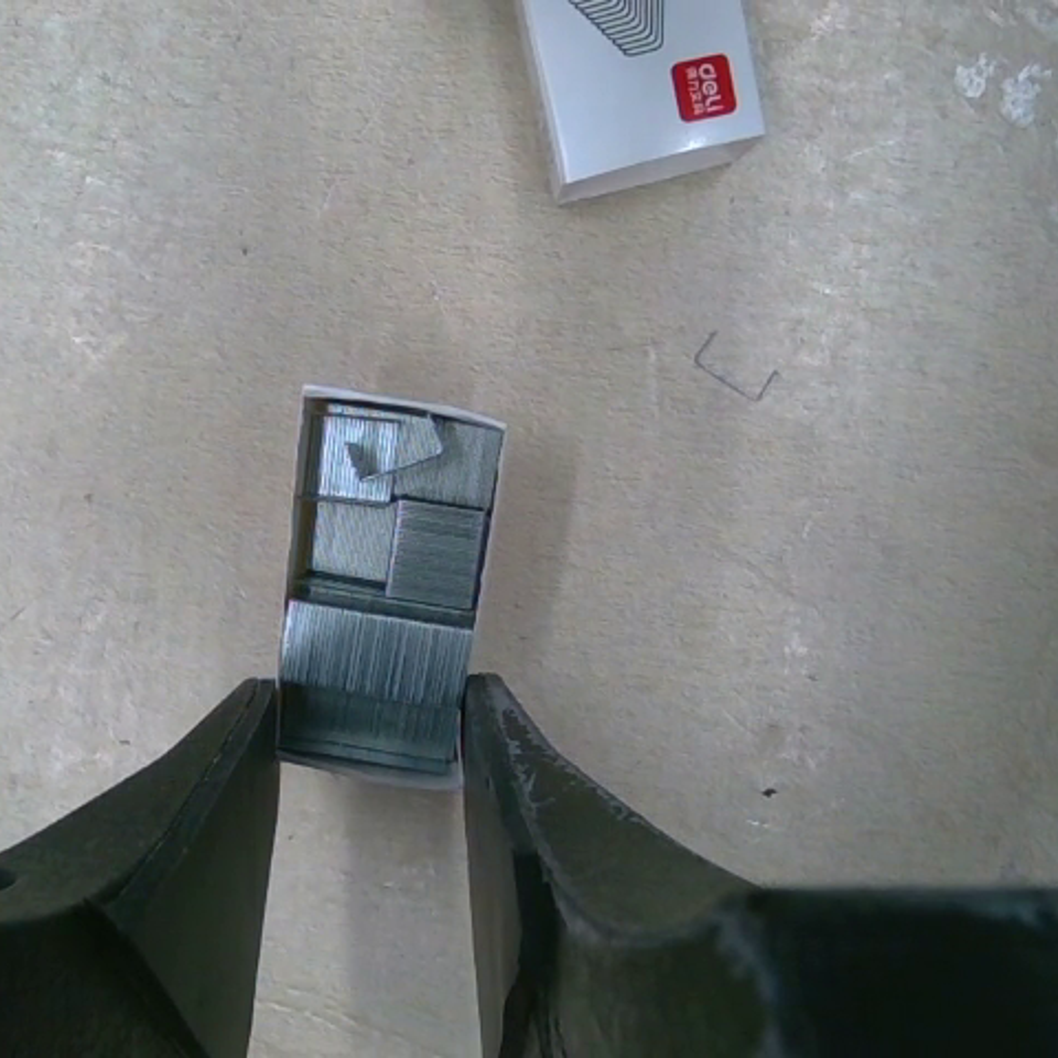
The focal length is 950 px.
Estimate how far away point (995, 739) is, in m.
0.161
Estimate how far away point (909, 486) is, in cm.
15.6
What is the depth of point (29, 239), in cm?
16.0
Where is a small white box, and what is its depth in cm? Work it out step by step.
Pixel: (642, 67)
Edge pixels: (544, 101), (752, 62)
Size in the image = √((752 − 544)² + (101 − 62)²) = 212 px
True size ≈ 3.0 cm
Distance from the camera = focal length × true size ÷ size in the image = 950 × 3.0 ÷ 212 = 13.4 cm
